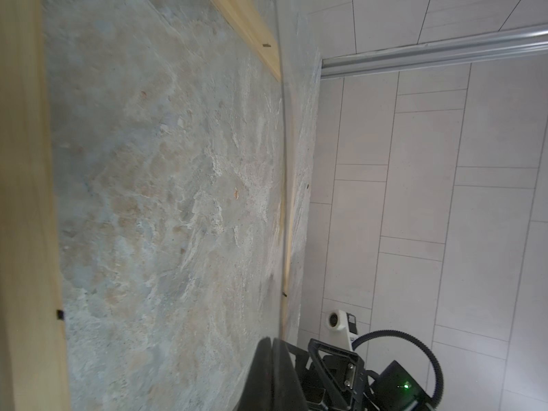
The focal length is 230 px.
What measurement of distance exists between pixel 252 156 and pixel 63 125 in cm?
18.2

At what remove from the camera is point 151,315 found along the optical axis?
0.503 feet

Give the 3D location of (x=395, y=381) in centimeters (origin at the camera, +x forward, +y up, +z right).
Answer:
(35.1, -25.9, 19.1)

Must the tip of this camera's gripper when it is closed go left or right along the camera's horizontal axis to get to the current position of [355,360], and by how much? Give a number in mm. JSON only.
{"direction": "right", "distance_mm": 120}

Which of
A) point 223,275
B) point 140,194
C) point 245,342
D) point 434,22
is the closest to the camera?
point 140,194

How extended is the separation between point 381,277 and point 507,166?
0.34m

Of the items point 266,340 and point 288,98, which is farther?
point 288,98

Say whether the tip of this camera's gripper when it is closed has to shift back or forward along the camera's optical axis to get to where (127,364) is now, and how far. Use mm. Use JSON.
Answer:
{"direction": "forward", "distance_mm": 47}

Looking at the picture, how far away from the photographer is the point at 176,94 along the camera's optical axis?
0.531 ft

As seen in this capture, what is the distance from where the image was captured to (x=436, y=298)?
1.744ft

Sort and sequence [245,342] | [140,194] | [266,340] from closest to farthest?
[266,340] → [140,194] → [245,342]

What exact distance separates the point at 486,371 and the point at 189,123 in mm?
739

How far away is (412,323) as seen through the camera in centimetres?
54.8

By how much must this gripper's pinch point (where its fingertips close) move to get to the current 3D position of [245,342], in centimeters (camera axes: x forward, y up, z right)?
(19.9, -11.2, -3.4)

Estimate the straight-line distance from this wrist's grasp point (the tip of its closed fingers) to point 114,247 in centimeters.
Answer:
10.1

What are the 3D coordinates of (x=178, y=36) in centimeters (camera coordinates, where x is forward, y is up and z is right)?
(16.0, 10.7, -6.5)

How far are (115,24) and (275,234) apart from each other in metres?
0.28

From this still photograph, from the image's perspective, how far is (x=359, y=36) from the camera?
51.0 centimetres

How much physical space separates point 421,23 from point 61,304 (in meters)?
0.65

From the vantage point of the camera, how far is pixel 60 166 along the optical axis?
0.337ft

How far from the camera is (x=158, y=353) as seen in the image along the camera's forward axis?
0.527 ft

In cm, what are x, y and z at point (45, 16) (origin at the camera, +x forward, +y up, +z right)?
(9.7, 7.3, -9.4)

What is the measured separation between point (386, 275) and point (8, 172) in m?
0.64

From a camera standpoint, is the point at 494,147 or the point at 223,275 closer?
the point at 223,275

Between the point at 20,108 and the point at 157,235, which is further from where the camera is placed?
the point at 157,235

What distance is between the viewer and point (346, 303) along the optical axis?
0.60 meters

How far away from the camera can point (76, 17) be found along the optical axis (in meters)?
0.11
